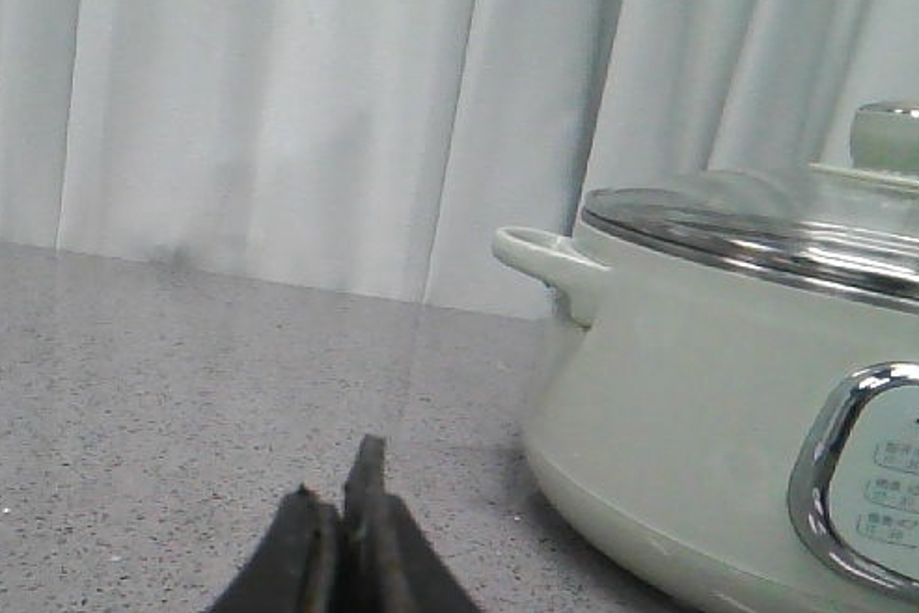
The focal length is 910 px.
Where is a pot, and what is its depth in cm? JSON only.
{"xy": [685, 448], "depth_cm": 31.7}
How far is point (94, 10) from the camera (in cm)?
72.9
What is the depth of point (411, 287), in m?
0.80
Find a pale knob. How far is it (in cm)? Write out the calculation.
Location: (895, 140)
Opposite edges: (898, 103), (898, 174)
Apparent size = 174 - 103 = 71 px
True size ≈ 2.7 cm
Distance = focal length × true size / apparent size = 910 × 2.7 / 71 = 34.6 cm
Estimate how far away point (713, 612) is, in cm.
32.9
